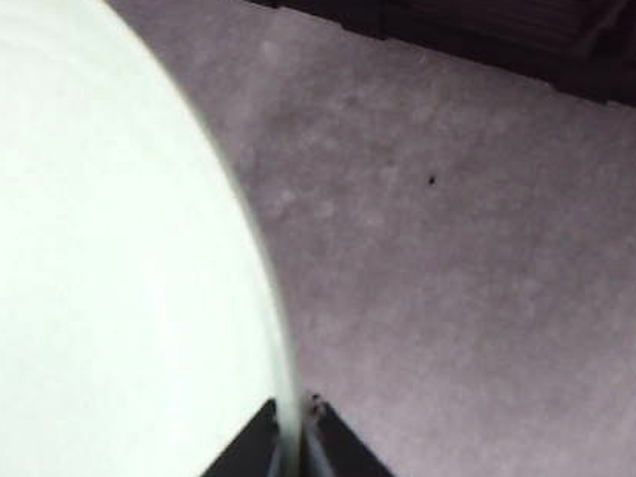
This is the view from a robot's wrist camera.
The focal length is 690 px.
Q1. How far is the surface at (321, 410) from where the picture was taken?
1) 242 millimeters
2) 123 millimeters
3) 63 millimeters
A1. 2

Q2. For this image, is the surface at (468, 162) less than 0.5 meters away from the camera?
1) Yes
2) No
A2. 1

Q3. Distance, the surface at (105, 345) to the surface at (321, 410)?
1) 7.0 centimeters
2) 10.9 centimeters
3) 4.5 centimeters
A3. 1

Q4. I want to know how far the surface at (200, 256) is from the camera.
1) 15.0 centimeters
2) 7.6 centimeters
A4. 1

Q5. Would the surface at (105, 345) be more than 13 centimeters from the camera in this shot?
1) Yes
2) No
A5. 1

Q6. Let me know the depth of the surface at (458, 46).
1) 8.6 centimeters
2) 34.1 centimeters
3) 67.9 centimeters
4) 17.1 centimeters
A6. 2

